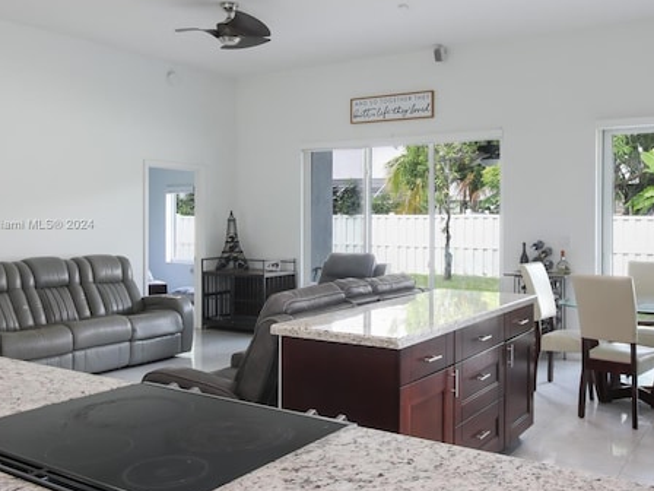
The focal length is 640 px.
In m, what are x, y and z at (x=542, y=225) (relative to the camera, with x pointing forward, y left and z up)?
(6.35, -2.18, 0.20)

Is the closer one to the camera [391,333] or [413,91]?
[391,333]

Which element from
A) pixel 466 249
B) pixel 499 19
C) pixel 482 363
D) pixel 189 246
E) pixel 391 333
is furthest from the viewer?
pixel 189 246

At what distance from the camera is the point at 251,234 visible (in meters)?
8.63

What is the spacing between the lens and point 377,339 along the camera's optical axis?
258 centimetres

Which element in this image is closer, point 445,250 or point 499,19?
point 499,19

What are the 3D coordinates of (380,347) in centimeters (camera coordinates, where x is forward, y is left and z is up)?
(259, -22, -41)

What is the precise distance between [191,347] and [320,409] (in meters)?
4.17

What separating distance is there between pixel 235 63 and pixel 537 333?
4.90 metres

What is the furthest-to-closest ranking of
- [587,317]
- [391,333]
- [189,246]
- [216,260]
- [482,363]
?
[189,246], [216,260], [587,317], [482,363], [391,333]

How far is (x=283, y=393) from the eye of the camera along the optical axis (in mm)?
2878

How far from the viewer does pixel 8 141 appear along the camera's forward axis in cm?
627

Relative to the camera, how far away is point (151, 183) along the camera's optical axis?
34.5 feet

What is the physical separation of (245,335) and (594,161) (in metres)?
4.38

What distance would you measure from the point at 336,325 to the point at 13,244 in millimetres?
4609

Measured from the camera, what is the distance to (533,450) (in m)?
3.73

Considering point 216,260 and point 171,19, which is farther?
point 216,260

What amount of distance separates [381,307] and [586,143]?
3.70 m

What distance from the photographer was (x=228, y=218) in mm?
8603

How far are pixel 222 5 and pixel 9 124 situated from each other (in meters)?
2.43

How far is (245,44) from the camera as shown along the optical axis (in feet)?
18.2

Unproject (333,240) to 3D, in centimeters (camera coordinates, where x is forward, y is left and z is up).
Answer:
(806, -9, 7)

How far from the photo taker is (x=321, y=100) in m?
7.91
